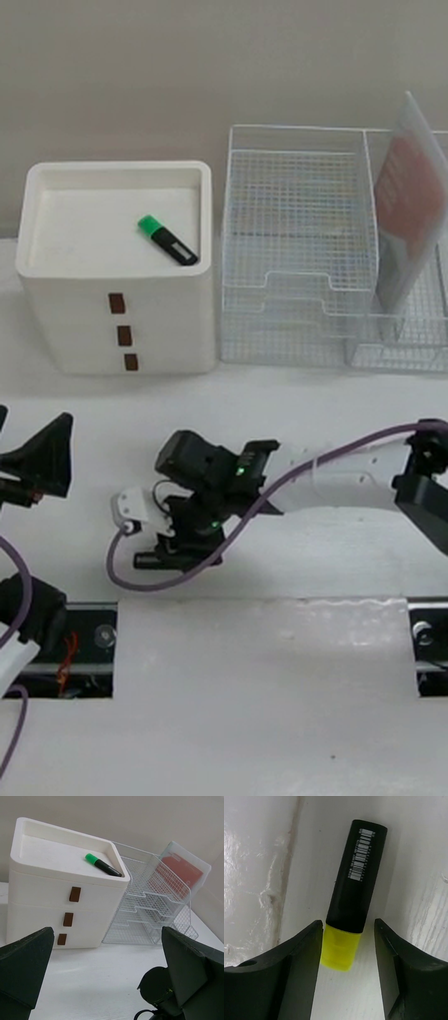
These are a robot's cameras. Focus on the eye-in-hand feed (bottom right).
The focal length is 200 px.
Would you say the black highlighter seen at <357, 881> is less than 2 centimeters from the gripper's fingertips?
Nope
